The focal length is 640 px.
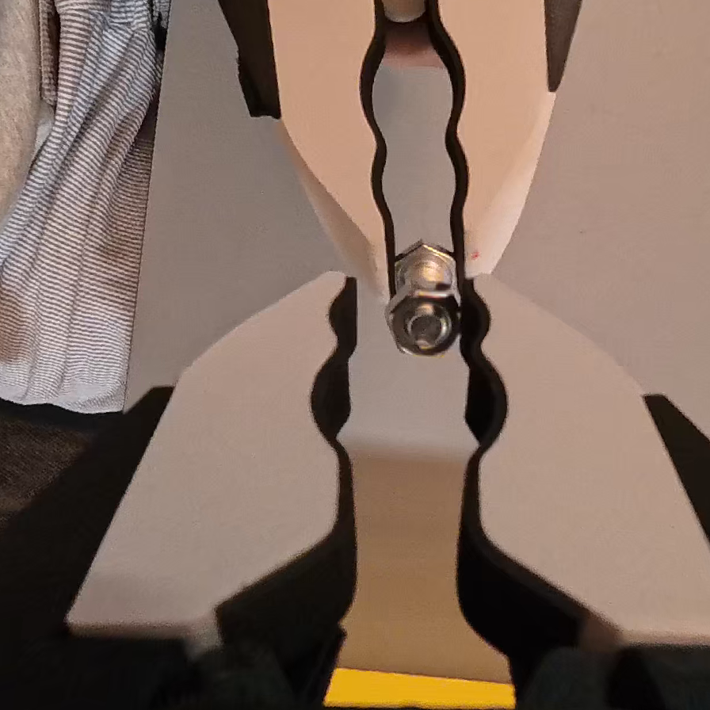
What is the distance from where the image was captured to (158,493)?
8.1 cm

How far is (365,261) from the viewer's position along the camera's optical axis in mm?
171

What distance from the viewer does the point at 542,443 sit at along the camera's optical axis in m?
0.09

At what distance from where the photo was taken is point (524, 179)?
16.2cm

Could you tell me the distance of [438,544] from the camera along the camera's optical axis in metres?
0.37

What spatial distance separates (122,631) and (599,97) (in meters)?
0.32

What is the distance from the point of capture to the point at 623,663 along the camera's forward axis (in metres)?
0.06

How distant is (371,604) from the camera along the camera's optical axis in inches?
15.07

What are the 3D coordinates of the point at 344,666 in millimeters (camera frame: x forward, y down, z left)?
(394, 184, 3)

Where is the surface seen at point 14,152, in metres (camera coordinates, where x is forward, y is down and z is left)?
(0.312, -0.096, 0.157)

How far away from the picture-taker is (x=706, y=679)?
5.9 cm

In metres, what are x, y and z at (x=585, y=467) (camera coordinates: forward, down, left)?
(0.081, 0.014, -0.030)

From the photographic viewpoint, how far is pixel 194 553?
74 mm
